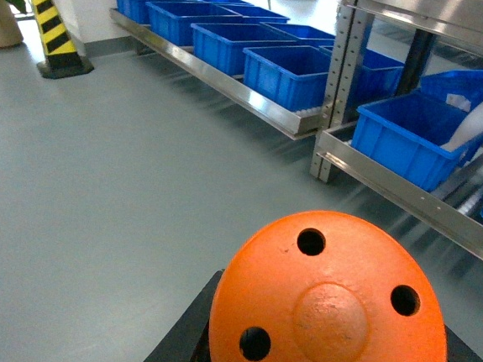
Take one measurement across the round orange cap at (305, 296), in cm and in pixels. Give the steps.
Physical span ≈ 4.6 cm
Edge pixels: (214, 296), (435, 296)
Apparent span = 435 - 214 = 221 px
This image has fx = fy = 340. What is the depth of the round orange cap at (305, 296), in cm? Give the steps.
Distance from the camera = focal length * physical span / apparent span = 340 * 4.6 / 221 = 7.1 cm
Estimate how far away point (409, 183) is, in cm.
112.3
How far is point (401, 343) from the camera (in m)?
0.06
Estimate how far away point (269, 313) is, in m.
0.07
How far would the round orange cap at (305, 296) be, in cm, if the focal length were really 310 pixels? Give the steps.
Distance from the camera = focal length * physical span / apparent span = 310 * 4.6 / 221 = 6.5 cm
